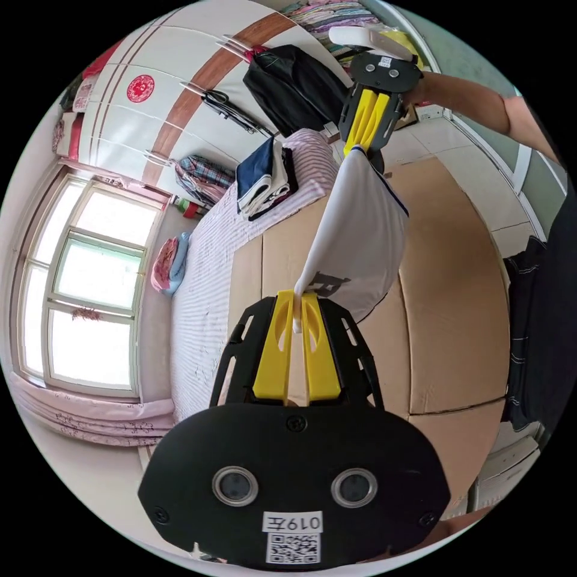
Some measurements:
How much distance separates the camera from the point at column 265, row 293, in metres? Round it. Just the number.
0.6
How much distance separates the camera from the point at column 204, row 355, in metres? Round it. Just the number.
1.0
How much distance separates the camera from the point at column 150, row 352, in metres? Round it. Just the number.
1.6
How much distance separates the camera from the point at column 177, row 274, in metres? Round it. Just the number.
1.6
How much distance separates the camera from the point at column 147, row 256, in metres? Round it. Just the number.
1.9
